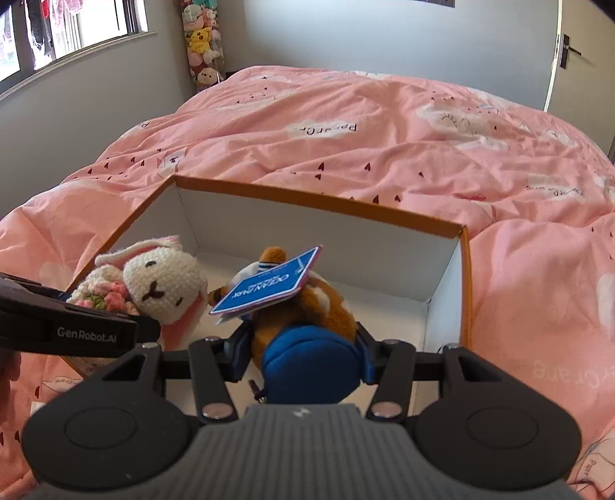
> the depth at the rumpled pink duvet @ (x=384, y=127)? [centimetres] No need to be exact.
56
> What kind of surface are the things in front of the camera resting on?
They are resting on rumpled pink floral bedding.
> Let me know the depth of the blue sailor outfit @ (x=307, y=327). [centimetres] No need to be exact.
11
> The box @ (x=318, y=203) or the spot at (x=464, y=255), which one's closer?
spot at (x=464, y=255)
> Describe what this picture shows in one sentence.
A black robot gripper reaches toward a brown plush toy dressed in blue in an open white box, with a pale rabbit-like plush at the left, on a pink floral bedspread.
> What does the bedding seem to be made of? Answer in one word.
Fabric
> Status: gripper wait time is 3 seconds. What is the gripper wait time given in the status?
The gripper wait time is 3 seconds.
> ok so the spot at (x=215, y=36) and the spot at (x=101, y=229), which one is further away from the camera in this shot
spot at (x=215, y=36)
